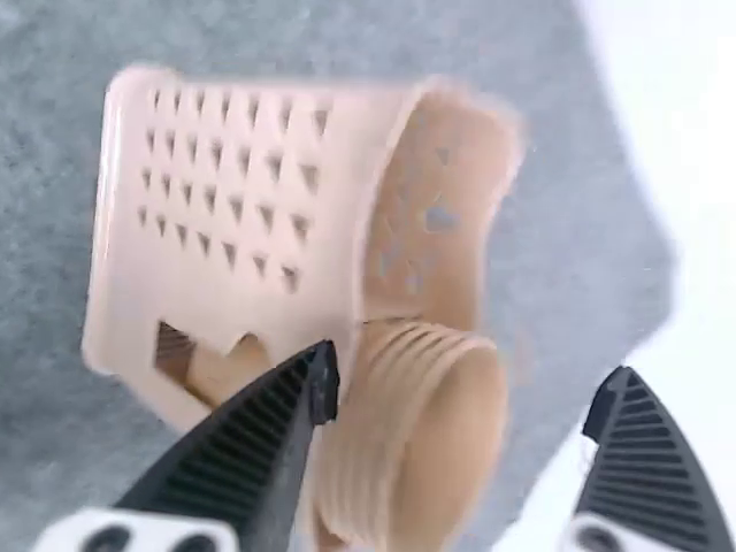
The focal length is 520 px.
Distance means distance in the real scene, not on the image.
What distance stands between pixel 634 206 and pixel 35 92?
455mm

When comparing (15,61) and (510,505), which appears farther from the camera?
(510,505)

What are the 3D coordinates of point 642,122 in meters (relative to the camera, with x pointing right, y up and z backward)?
(0.207, 0.121, -0.409)

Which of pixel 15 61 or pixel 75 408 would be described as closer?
pixel 15 61

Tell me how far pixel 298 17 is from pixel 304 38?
0.42 inches

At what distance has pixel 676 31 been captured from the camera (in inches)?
13.33

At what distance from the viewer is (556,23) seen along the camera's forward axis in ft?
1.247

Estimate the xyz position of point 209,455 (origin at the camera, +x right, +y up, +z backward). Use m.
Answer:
(-0.029, -0.031, -0.090)

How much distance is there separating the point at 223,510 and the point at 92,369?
0.728 feet

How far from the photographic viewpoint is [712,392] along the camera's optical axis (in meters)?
0.447

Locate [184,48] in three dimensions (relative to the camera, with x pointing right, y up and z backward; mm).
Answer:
(-97, 114, -261)

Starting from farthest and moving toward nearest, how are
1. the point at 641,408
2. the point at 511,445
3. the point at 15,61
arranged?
the point at 511,445 → the point at 15,61 → the point at 641,408

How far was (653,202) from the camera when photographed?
18.35 inches

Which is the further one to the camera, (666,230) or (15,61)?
(666,230)

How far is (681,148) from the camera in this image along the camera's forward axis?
1.325 feet

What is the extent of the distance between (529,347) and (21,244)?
0.358 meters

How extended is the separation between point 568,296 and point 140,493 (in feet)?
1.378

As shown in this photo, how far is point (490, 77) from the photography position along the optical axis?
1.185ft

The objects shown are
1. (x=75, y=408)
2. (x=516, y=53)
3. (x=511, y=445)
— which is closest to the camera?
(x=75, y=408)

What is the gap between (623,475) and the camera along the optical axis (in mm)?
88

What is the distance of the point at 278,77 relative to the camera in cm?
28.8

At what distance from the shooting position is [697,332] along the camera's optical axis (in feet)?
1.605

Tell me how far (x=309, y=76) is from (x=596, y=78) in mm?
242
